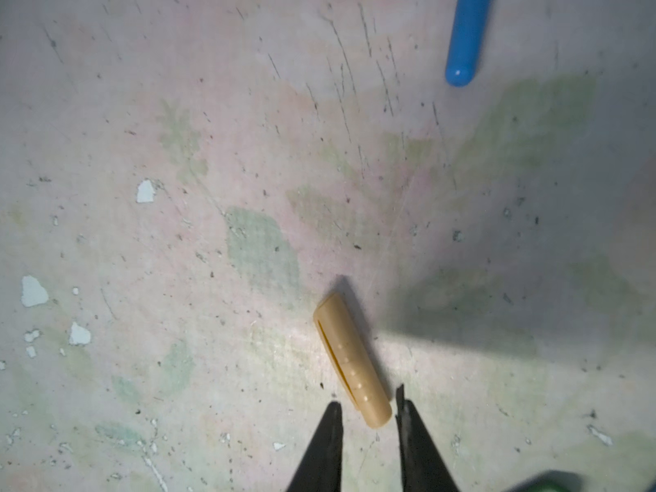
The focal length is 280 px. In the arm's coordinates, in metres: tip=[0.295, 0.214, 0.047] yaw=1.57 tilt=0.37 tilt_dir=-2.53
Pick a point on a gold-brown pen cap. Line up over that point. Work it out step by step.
Gold-brown pen cap: at (350, 361)
Going straight down, the gripper lands at: (380, 360)
Offset right in the picture ≈ -0.013 m
Offset up in the picture ≈ 0.001 m
Picture right, in the arm's axes = (cos(yaw), sin(yaw)) = (cos(1.57), sin(1.57)) = (0.001, 1.000)
Picture up, in the arm's axes = (-sin(yaw), cos(yaw)) = (-1.000, 0.001)
Move = offset right · picture right + offset up · picture up = -0.013 · (0.001, 1.000) + 0.001 · (-1.000, 0.001) = (-0.001, -0.013) m
Goal = tip + move = (0.295, 0.214) + (-0.001, -0.013) = (0.294, 0.201) m
Length of the move = √((-0.001)² + (-0.013)²) = 0.013 m
Lined up before moving (within 0.02 m)? 0.013 < 0.02, so yes
